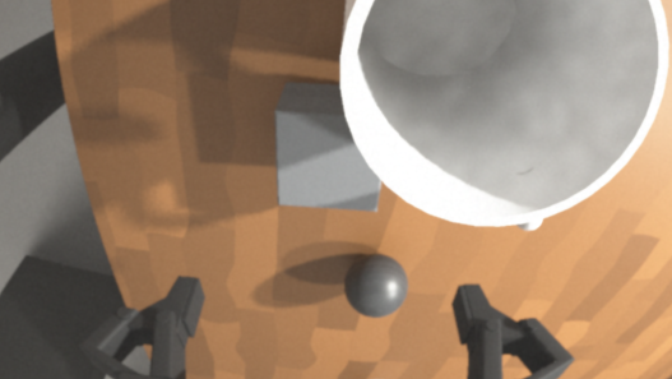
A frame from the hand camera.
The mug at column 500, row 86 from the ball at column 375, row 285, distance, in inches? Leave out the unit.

5.4

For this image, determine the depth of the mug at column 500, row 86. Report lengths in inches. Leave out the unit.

6.3

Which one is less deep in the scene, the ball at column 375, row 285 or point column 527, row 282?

ball at column 375, row 285

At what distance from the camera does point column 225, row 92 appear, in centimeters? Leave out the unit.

20.5

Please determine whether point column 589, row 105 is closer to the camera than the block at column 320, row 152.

Yes

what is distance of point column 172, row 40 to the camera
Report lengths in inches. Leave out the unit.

7.4

